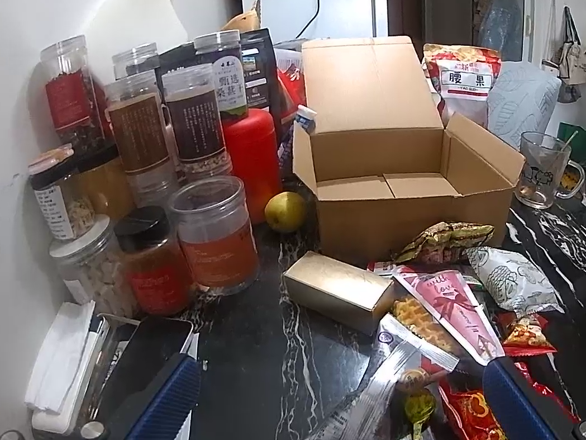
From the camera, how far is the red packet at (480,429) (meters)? 0.201m.
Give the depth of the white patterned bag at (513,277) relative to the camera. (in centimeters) 29.9cm.
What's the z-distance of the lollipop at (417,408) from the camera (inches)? 9.1in.
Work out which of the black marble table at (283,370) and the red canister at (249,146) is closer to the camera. The black marble table.
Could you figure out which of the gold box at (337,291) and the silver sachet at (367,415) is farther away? The gold box.
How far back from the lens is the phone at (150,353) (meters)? 0.292m.
